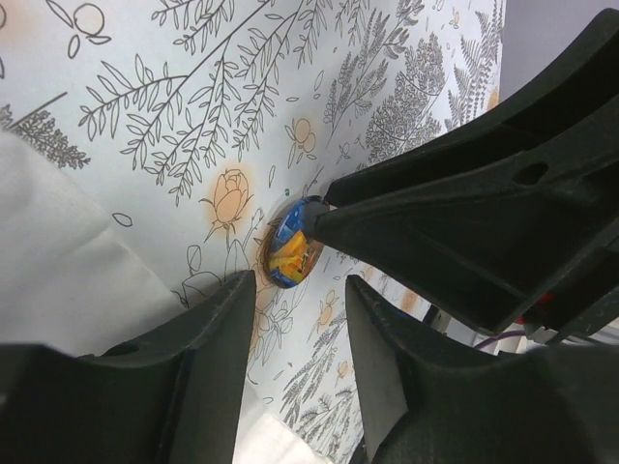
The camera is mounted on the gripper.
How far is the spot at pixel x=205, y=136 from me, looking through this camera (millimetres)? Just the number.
119
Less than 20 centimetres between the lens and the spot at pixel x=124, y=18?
yes
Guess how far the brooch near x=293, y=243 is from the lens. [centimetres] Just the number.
15.6
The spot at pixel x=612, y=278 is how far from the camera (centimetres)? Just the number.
12.2
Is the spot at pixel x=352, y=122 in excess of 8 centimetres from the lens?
yes
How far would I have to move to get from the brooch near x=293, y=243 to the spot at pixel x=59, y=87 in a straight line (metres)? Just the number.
0.095
